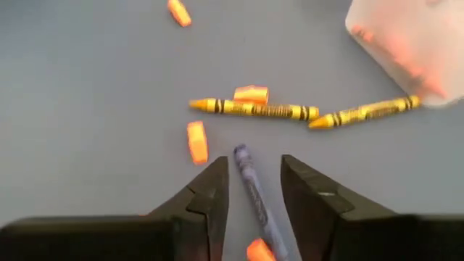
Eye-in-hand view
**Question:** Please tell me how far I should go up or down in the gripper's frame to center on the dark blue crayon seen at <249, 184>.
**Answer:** 2.9 centimeters down

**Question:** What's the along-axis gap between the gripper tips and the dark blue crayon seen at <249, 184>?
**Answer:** approx. 3.1 centimeters

